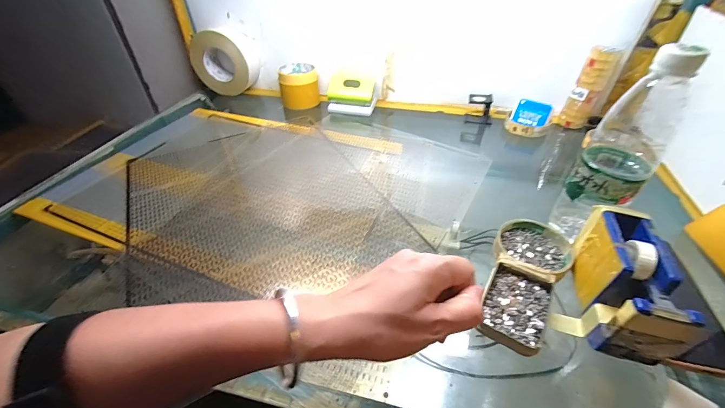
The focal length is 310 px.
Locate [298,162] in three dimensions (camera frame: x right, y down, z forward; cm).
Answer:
(-11.2, -7.2, 54.6)

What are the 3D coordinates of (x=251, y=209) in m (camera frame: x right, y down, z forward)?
(-0.160, 0.007, 0.453)

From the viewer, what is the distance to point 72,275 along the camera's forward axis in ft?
1.95

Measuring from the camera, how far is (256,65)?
743mm

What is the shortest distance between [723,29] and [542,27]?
340 millimetres

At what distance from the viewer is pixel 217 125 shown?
64.3cm

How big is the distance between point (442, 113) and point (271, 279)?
0.55 meters

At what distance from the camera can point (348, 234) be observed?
16.27 inches

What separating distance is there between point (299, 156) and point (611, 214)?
1.479ft

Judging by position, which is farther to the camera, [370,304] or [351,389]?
[351,389]

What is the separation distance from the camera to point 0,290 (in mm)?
500

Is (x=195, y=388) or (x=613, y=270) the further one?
(x=613, y=270)

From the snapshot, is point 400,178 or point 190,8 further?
point 190,8

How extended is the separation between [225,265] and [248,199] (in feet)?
0.40

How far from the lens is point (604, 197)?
336 millimetres

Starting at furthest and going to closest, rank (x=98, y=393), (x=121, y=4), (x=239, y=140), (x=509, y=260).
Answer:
(x=121, y=4)
(x=239, y=140)
(x=509, y=260)
(x=98, y=393)

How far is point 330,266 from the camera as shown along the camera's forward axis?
1.220 ft

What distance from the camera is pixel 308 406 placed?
265 mm

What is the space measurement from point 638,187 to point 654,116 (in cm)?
36.5

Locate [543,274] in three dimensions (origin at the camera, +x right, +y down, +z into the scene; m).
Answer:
(0.195, 0.076, 0.338)

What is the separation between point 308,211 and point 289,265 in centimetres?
9.7

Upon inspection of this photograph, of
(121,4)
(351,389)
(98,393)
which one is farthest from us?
(121,4)

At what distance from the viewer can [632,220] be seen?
0.32m
